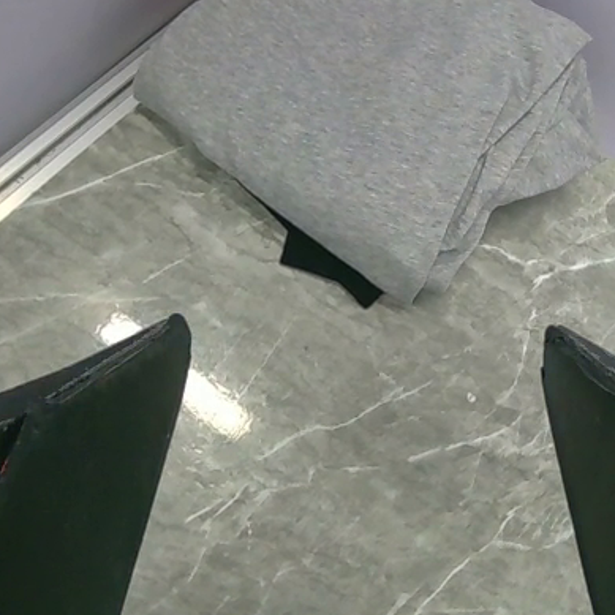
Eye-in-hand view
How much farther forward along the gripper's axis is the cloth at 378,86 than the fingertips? Approx. 28.4 centimeters.
